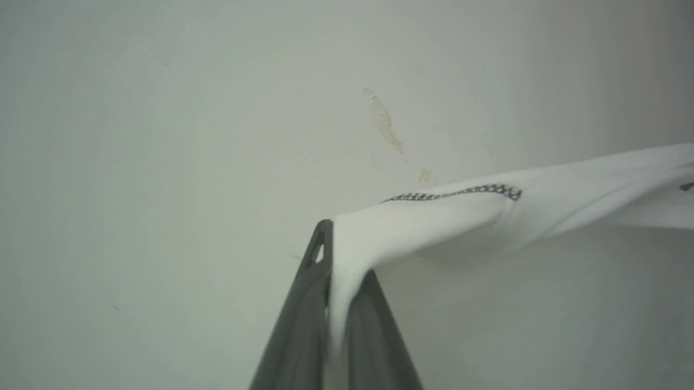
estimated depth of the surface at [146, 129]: 23 centimetres
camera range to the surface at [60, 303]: 24 centimetres
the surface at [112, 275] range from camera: 24 centimetres
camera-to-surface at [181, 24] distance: 24 centimetres
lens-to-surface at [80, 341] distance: 24 centimetres
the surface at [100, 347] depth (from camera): 24 centimetres
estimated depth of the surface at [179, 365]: 25 centimetres
